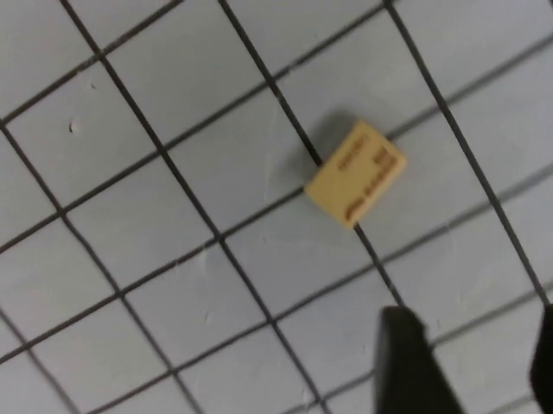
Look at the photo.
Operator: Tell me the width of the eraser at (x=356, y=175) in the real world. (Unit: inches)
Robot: About 1.0 in
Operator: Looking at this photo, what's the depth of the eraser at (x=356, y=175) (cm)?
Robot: About 20.4 cm
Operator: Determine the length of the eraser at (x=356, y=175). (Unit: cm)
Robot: About 3.6 cm
